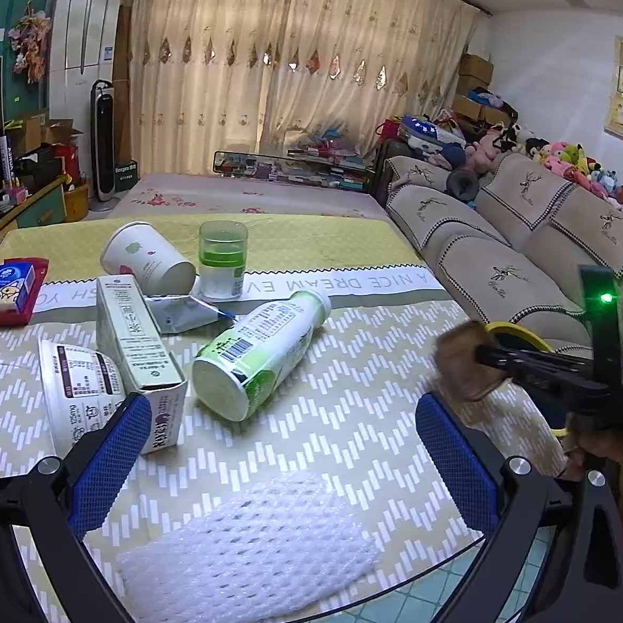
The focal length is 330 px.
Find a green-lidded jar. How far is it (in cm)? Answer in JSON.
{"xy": [222, 251], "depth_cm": 31.3}
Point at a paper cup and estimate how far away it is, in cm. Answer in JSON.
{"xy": [137, 251], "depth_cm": 29.8}
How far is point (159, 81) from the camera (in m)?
2.082
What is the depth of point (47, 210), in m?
1.552
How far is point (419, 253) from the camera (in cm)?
169.9
